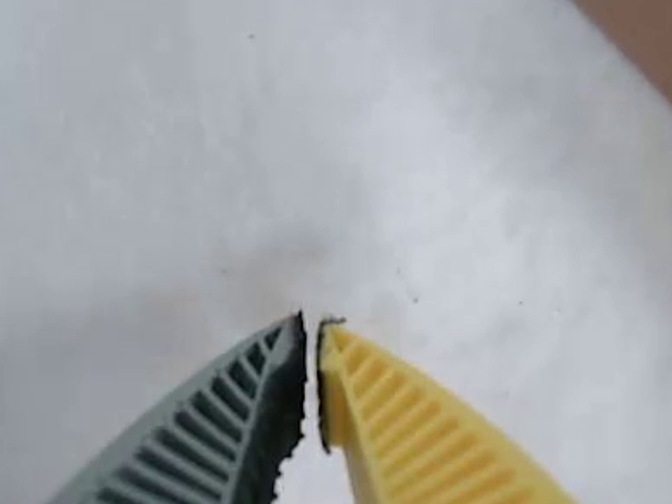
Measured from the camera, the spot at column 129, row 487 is 94 mm away.
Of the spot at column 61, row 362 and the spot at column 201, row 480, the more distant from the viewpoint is the spot at column 61, row 362.
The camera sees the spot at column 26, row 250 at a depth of 153 mm.
